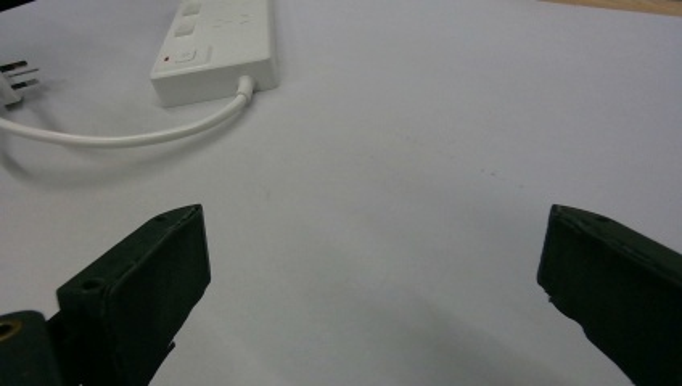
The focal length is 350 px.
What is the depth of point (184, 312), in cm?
7.9
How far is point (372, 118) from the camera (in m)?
0.222
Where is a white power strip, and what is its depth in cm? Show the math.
Pixel: (219, 44)
Endpoints: (157, 54), (275, 45)
Span in pixels = √((275 − 157)² + (54 − 45)²) = 118 px
Physical span ≈ 8.7 cm
Depth = focal length × physical span ÷ span in pixels = 350 × 8.7 ÷ 118 = 25.8 cm
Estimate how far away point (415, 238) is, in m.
0.159
